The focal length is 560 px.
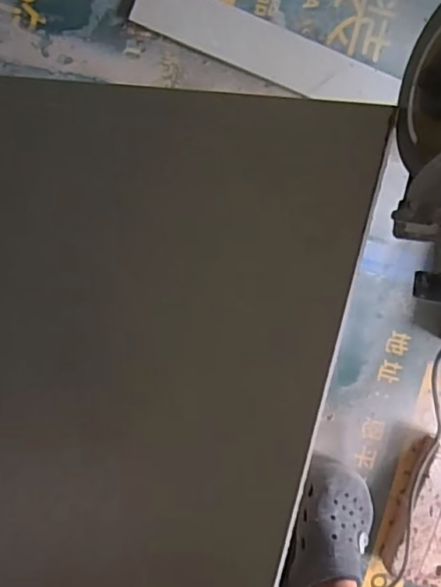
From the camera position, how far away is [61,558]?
47.7 centimetres

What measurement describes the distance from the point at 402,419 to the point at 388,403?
0.111 ft

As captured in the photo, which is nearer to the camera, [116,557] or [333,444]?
[116,557]

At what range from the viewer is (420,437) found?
87.7 cm

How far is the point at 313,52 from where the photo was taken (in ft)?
2.57

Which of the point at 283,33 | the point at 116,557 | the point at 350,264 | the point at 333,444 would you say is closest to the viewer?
the point at 350,264

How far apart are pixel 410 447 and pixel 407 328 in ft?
0.61

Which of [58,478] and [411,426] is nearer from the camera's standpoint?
[58,478]

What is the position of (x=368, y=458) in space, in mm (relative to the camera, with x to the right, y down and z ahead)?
(232, 257, 880)

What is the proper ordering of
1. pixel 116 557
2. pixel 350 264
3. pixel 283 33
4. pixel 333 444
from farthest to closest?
pixel 333 444 → pixel 283 33 → pixel 116 557 → pixel 350 264

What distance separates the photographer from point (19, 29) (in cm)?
77.9

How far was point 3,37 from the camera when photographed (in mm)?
781

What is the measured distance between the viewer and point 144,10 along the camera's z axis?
0.77 m

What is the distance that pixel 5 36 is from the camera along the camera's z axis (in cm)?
78.1

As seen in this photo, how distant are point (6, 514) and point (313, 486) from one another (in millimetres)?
470

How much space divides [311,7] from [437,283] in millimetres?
660

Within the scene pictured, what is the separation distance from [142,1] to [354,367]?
625mm

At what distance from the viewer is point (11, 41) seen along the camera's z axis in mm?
783

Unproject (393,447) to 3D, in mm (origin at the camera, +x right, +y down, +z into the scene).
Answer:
(274, 241, 883)

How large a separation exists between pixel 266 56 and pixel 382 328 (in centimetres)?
44.4

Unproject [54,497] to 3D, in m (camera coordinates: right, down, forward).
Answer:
(-0.140, 0.172, 0.482)

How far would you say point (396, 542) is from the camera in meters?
0.89

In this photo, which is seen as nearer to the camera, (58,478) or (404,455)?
(58,478)
